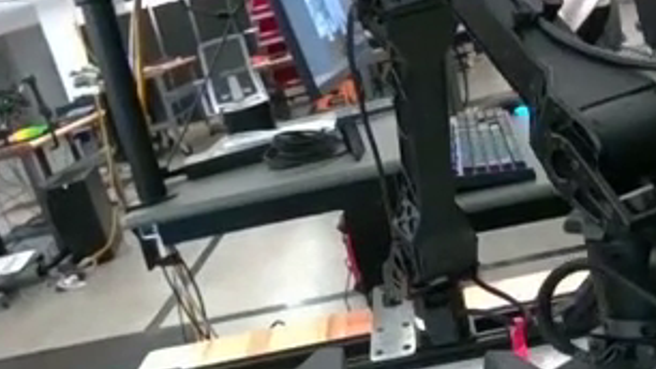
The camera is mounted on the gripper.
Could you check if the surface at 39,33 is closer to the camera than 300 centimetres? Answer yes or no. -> no
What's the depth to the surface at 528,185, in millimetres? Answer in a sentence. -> The depth of the surface at 528,185 is 1004 millimetres.
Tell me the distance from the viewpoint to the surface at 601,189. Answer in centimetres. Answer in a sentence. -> The surface at 601,189 appears at a camera distance of 37.3 centimetres.
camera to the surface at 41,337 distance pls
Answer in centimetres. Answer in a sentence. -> From the lens, the surface at 41,337 is about 347.0 centimetres away.
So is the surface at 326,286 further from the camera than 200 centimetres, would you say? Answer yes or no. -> yes
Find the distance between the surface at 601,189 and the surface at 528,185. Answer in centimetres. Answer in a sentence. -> The estimated distance from the surface at 528,185 to the surface at 601,189 is 64.6 centimetres.
